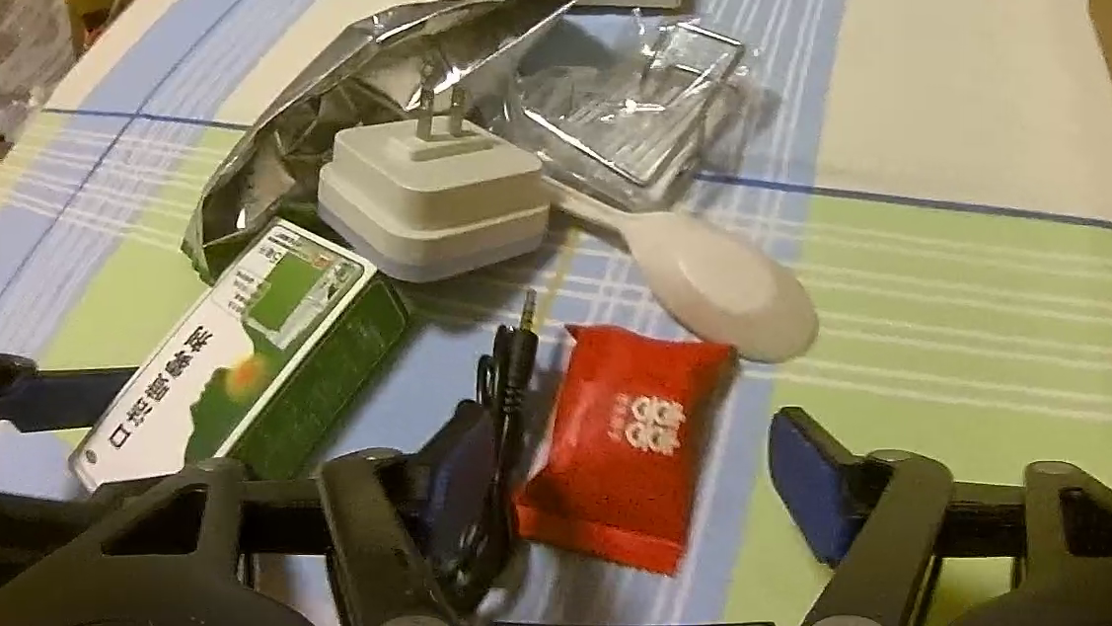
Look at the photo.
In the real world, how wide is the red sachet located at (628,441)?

3.9 cm

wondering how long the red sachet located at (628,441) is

6.0 cm

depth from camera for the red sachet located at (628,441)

17.9 cm

